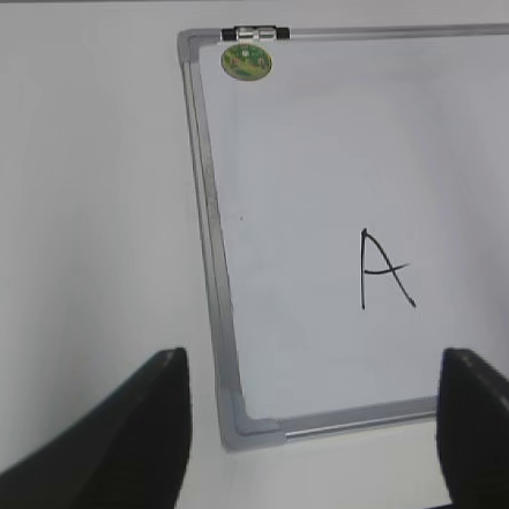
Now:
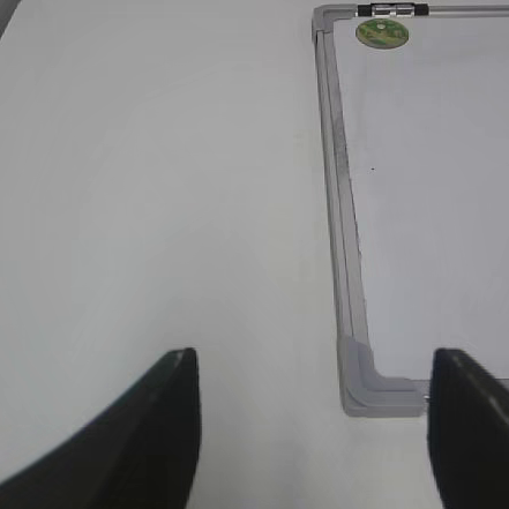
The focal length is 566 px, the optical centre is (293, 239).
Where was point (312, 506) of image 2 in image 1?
out of view
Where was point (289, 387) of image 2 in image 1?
hidden
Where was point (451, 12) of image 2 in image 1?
[311, 35]
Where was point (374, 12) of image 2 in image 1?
[238, 36]
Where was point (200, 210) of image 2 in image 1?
[84, 272]
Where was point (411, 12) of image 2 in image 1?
[273, 36]
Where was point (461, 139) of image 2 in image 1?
[317, 180]
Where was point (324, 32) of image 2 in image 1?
[190, 62]
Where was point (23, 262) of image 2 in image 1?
out of view
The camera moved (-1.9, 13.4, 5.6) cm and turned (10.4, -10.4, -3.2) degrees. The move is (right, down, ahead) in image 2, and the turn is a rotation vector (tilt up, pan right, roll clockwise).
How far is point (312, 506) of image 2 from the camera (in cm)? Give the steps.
Match in image 1: out of view, so can't triangulate
Depth ≈ 31.5 cm
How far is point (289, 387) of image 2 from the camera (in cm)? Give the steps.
Match in image 1: hidden, so can't triangulate
Depth ≈ 35.6 cm
